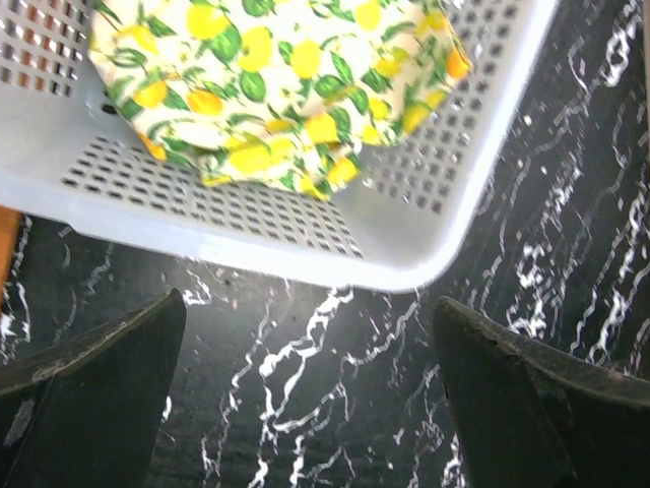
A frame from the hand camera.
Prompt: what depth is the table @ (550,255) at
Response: ~42.0 cm

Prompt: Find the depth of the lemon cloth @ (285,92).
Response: ~29.1 cm

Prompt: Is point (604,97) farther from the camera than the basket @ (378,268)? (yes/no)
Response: yes

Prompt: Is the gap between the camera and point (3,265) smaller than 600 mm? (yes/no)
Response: yes

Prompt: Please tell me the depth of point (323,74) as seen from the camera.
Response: ~29.7 cm

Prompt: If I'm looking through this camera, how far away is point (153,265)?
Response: ~31.4 cm

